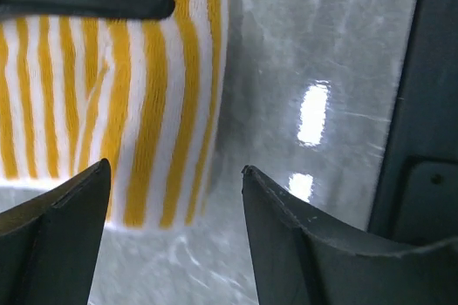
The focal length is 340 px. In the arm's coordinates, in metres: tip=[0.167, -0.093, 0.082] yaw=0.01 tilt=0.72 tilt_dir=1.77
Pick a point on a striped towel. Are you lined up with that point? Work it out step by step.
Striped towel: at (38, 98)
Where the gripper would land if lowered straight down: (185, 159)
Gap right in the image ≈ -0.108 m
Gap up in the image ≈ 0.024 m
Image right, in the arm's axes = (cos(yaw), sin(yaw)) = (cos(0.01), sin(0.01)) = (1.000, 0.010)
Image up, in the arm's axes = (-sin(yaw), cos(yaw)) = (-0.010, 1.000)
Move = gap right · image right + gap up · image up = -0.108 · (1.000, 0.010) + 0.024 · (-0.010, 1.000) = (-0.108, 0.023) m
Goal = tip + move = (0.167, -0.093) + (-0.108, 0.023) = (0.059, -0.070) m
Length of the move = √((-0.108)² + 0.023²) = 0.110 m
Lined up (within 0.02 m)? 0.110 ≥ 0.02, so no
